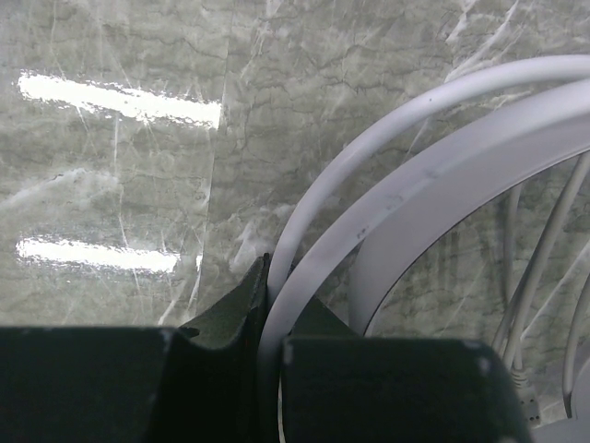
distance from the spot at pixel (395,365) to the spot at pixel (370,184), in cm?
13 cm
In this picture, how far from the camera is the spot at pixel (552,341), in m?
0.18 m
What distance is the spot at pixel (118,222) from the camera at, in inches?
6 in
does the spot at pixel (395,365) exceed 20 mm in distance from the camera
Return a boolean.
true
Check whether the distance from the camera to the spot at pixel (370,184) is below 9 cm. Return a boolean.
false
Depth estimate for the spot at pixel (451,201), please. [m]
0.09 m
